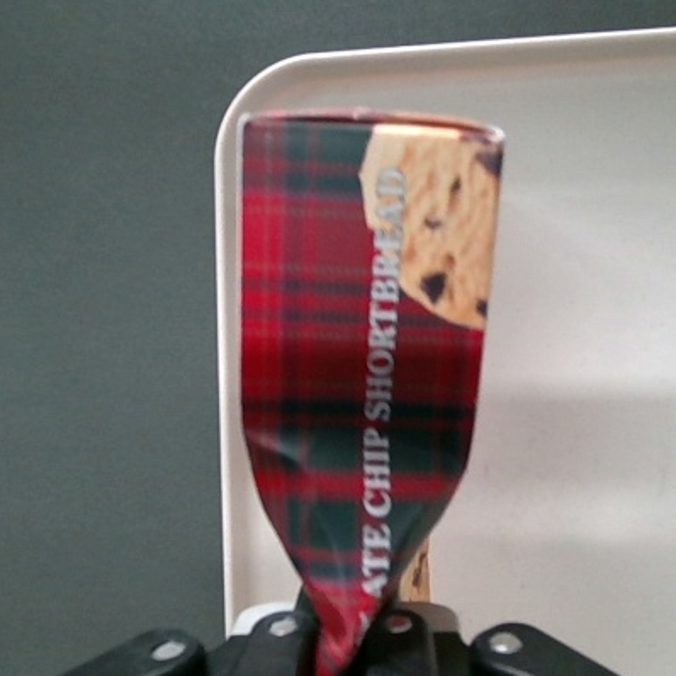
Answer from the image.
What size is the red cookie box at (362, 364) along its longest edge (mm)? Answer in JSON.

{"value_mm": 83}

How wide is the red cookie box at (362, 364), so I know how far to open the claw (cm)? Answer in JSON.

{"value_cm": 3.7}

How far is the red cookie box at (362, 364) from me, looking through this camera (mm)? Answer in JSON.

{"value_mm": 104}

